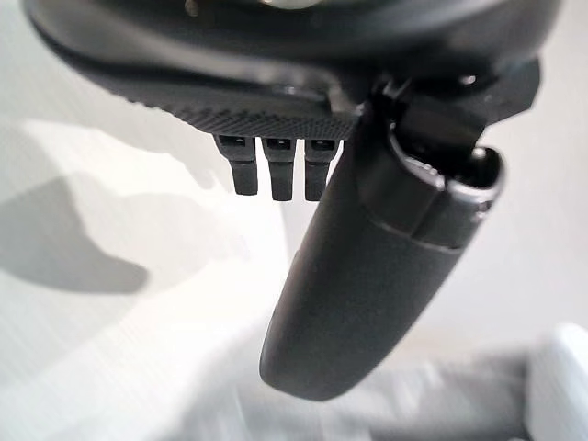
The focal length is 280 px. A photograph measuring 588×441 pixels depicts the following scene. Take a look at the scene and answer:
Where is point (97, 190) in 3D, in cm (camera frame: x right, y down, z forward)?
(-13.0, -2.5, 17.4)

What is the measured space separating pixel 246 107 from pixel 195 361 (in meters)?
0.256

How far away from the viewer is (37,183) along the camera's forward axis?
15.9cm

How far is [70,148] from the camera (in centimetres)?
16.5

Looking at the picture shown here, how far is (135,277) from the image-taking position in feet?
0.641

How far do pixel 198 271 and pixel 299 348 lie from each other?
0.578ft

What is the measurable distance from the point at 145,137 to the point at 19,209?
3.14 inches

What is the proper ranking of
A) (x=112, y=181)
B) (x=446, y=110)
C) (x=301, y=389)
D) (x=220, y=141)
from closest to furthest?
1. (x=446, y=110)
2. (x=301, y=389)
3. (x=220, y=141)
4. (x=112, y=181)

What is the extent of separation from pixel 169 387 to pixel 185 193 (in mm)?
165

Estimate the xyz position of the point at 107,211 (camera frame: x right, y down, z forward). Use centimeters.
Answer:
(-12.7, -1.3, 17.9)

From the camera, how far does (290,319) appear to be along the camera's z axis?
0.075 metres

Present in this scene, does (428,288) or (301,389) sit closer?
(428,288)

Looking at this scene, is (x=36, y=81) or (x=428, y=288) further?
(x=36, y=81)

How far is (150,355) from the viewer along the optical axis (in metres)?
0.216

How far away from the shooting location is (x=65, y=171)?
165mm

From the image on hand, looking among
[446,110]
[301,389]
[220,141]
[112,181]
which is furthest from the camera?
[112,181]

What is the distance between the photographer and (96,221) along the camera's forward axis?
0.176 metres

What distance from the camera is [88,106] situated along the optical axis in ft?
0.554

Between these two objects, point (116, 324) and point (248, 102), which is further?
point (116, 324)

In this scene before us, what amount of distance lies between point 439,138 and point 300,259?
0.039 metres

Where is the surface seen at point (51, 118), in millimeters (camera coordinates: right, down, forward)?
(-148, -66, 161)

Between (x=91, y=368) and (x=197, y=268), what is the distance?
0.095 m

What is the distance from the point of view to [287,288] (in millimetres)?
76
